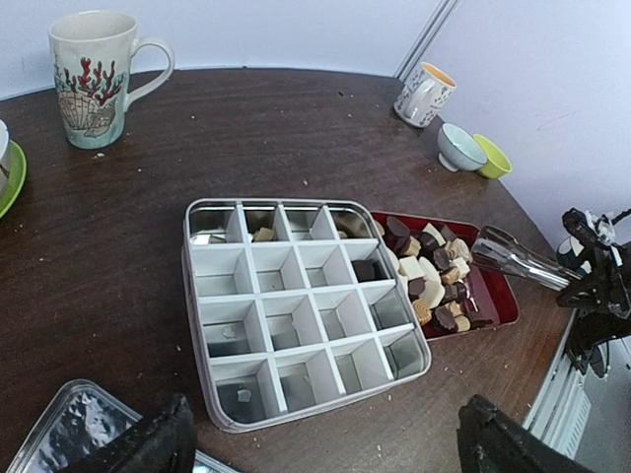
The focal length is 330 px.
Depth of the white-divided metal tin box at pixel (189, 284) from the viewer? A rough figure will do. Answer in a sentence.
From the viewpoint of this photo, the white-divided metal tin box at pixel (189, 284) is 9 inches away.

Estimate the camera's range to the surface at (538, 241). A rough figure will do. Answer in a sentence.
The distance between the lens and the surface at (538, 241) is 24 inches.

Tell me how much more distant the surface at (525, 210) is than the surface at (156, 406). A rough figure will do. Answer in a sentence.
From the camera, the surface at (525, 210) is more distant than the surface at (156, 406) by 20 inches.

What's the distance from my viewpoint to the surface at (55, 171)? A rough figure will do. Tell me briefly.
The camera depth at the surface at (55, 171) is 11 inches.

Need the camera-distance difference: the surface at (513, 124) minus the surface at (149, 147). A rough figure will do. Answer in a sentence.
Taking the surface at (149, 147) as the reference, the surface at (513, 124) is farther away by 13 inches.

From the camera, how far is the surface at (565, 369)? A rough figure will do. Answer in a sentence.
The range from the camera to the surface at (565, 369) is 17 inches.

